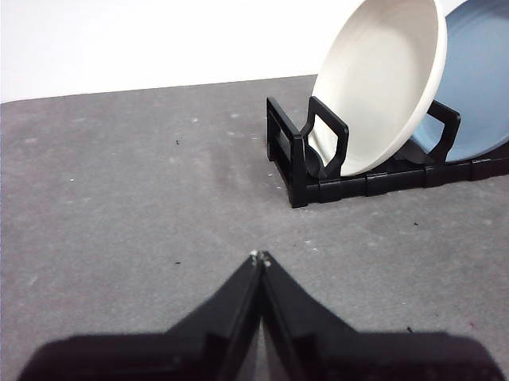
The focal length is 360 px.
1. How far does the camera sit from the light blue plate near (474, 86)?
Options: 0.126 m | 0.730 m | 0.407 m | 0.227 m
0.407 m
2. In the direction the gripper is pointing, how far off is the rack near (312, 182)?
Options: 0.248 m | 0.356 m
0.248 m
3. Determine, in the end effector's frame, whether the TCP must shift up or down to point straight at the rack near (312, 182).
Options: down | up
down
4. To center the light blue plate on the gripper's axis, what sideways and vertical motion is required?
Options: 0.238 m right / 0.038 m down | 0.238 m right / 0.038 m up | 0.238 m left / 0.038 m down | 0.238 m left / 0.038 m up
0.238 m right / 0.038 m up
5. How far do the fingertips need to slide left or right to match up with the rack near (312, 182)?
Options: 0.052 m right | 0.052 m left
0.052 m right
